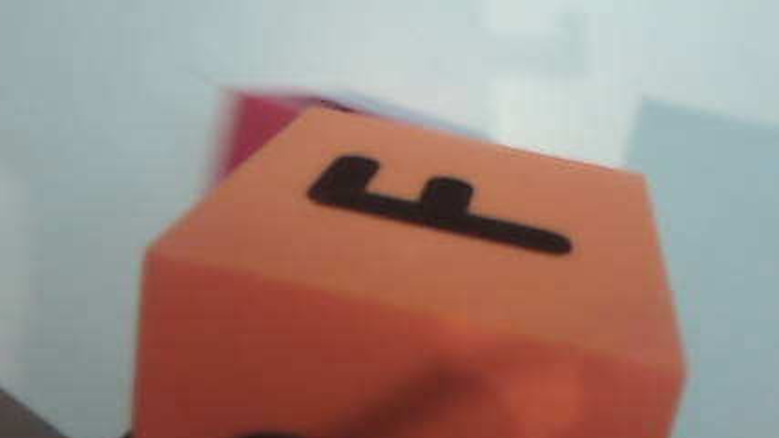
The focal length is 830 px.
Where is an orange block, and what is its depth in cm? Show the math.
Pixel: (415, 340)
Opposite edges: (139, 302), (676, 411)
Size in the image = √((676 − 139)² + (411 − 302)²) = 548 px
Physical size ≈ 5.2 cm
Depth = focal length × physical size ÷ size in the image = 830 × 5.2 ÷ 548 = 7.9 cm
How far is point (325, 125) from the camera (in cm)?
12.0
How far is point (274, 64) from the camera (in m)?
0.273
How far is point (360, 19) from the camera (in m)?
0.265
